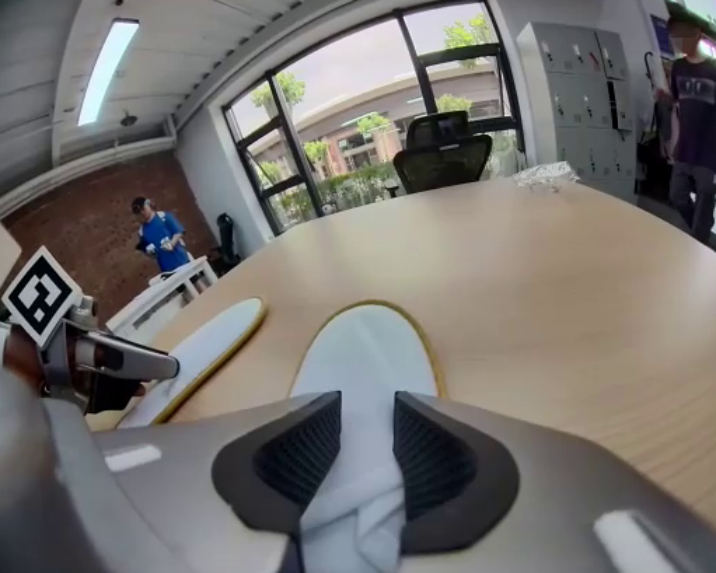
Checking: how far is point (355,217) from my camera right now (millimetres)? 605 mm
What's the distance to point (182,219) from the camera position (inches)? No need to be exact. 105 in
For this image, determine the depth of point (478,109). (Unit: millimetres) 1586 mm
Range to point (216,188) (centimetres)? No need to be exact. 266 cm
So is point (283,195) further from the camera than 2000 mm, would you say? yes
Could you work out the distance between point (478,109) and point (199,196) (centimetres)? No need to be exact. 401 cm
